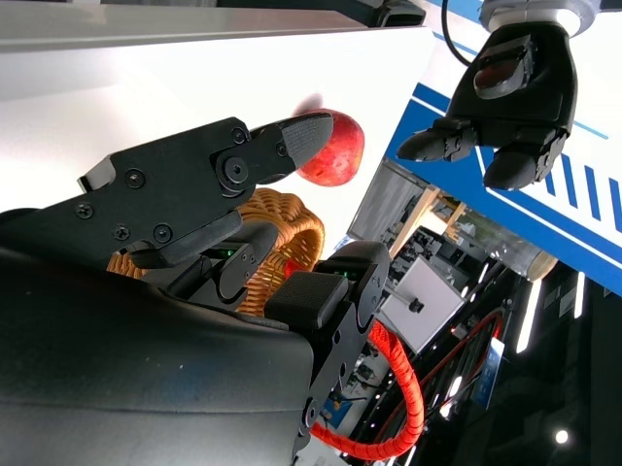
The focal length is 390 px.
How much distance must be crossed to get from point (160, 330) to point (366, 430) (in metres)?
5.269

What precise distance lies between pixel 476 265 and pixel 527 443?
2.631 m

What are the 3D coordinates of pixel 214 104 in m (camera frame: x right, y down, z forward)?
(-0.068, -0.090, 0.262)

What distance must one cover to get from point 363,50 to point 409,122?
2.783ft

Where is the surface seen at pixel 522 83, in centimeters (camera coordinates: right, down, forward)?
(15.0, -11.0, 27.3)

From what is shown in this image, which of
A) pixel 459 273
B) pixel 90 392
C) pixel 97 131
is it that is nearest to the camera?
pixel 90 392

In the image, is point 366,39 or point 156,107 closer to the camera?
point 156,107

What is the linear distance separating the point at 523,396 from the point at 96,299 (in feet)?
13.273

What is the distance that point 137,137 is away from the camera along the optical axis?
222 millimetres

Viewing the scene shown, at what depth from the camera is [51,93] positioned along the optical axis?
16.7 centimetres

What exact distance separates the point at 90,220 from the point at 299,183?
1.353ft

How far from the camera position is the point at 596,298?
345.6cm

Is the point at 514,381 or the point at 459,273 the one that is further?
the point at 459,273

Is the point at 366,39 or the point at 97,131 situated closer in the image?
the point at 97,131

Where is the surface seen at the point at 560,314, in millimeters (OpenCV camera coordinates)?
(2422, 770, 3728)

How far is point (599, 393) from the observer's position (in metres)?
2.757

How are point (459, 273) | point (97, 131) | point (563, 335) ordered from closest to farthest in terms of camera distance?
1. point (97, 131)
2. point (563, 335)
3. point (459, 273)

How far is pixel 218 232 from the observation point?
3.50 inches

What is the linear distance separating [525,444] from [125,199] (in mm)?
3756

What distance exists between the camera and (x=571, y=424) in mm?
2768

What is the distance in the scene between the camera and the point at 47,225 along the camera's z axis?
6.3cm

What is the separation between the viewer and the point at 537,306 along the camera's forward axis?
4103 mm

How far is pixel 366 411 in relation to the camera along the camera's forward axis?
15.668 feet
